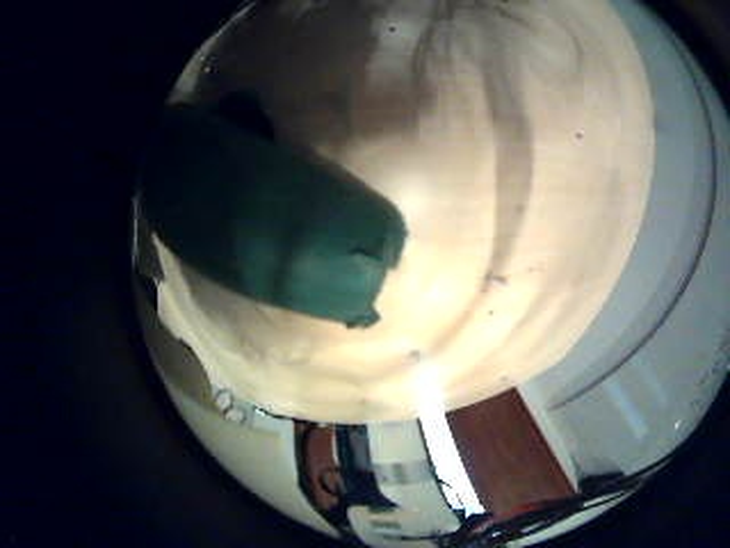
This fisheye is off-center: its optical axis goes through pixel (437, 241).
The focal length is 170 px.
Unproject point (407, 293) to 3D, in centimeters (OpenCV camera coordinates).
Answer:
(-1.2, 2.0, 6.4)

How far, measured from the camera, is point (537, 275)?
8.1 centimetres

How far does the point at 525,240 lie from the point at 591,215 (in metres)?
0.053

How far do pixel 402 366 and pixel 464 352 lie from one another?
0.132 ft

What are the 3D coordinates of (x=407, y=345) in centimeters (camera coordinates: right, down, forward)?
(-1.6, 5.4, 8.0)

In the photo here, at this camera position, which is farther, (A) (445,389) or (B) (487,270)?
(A) (445,389)

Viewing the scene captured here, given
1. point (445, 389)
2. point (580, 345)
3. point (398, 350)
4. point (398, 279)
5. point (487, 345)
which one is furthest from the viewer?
point (580, 345)

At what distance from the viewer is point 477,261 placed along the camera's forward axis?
6.5cm

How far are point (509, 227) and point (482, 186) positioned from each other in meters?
0.020

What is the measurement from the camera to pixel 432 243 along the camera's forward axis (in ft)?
0.186

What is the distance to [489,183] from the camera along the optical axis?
2.07 inches

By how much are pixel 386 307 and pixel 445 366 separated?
0.251 feet

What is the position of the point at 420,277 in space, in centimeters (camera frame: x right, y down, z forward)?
(-0.6, 1.3, 6.2)

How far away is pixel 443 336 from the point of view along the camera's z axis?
83 millimetres

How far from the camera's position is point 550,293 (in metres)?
0.096

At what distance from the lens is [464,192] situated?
5.2cm

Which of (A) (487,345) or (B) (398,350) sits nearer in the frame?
(B) (398,350)

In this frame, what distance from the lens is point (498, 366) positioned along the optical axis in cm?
13.3

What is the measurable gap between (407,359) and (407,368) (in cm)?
1.4

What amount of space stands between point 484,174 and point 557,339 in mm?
211

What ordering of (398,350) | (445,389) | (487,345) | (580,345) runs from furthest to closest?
(580,345)
(445,389)
(487,345)
(398,350)

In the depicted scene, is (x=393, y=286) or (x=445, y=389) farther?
(x=445, y=389)

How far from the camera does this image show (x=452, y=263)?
63 mm
